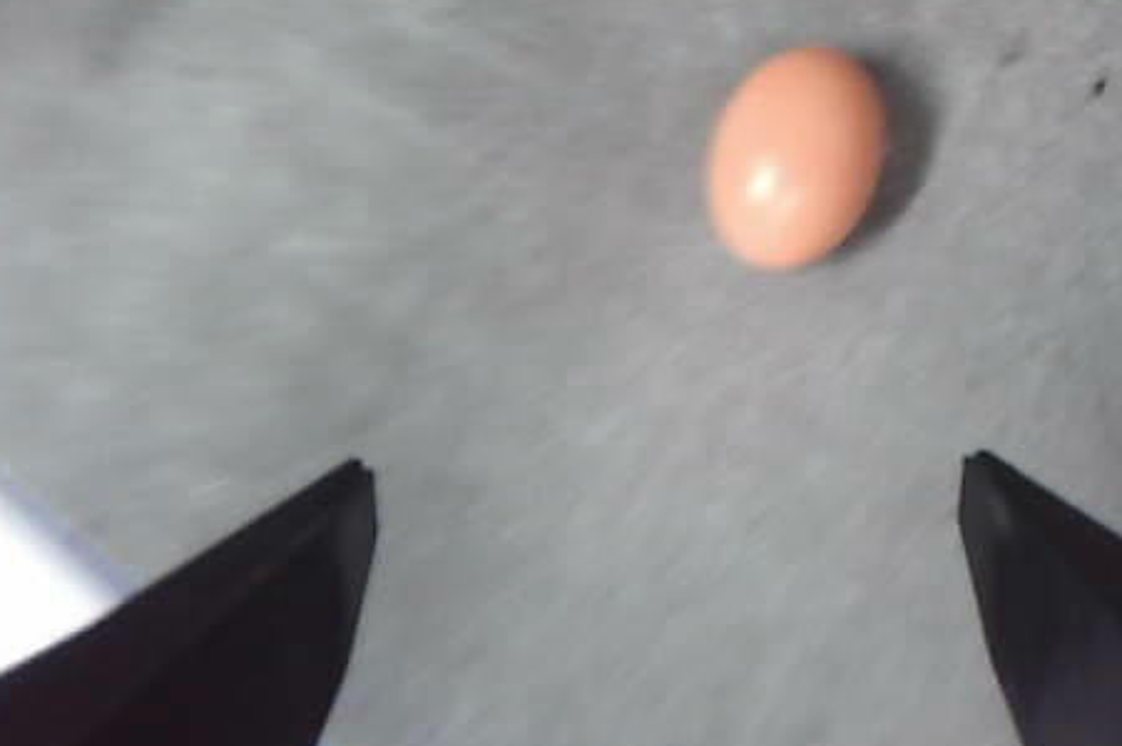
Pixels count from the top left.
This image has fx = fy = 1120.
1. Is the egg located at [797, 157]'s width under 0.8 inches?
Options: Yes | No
No
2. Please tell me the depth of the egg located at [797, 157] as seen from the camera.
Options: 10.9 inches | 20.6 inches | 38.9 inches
10.9 inches
